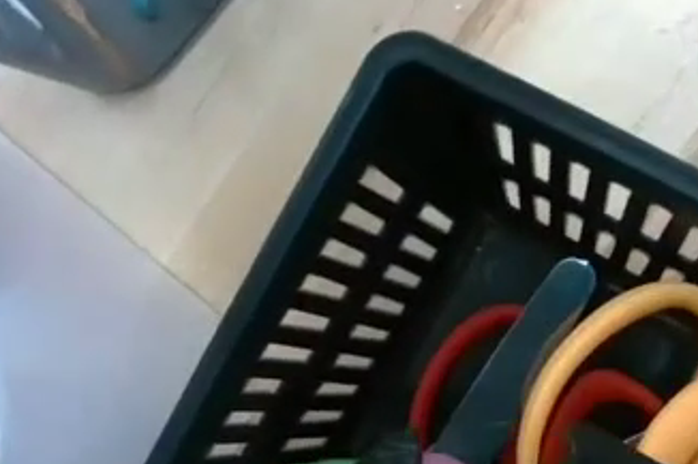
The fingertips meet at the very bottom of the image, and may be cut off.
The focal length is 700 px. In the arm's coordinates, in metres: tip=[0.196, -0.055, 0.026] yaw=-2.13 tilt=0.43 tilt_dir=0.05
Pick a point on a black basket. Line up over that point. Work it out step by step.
Black basket: pixel (360, 240)
Spot straight below the gripper: (506, 438)
Error right in the image: about -0.023 m
Error up in the image: about 0.034 m
Image right, in the arm's axes = (cos(yaw), sin(yaw)) = (cos(-2.13), sin(-2.13)) = (-0.531, -0.848)
Image up, in the arm's axes = (-sin(yaw), cos(yaw)) = (0.848, -0.531)
Move = error right * image right + error up * image up = -0.023 * (-0.531, -0.848) + 0.034 * (0.848, -0.531) = (0.041, 0.001) m
New position = tip + move = (0.196, -0.055) + (0.041, 0.001) = (0.237, -0.054) m
Distance to move = sqrt(0.041^2 + 0.001^2) = 0.041 m
Lined up to begin with (within 0.02 m)? 0.041 >= 0.02, so no
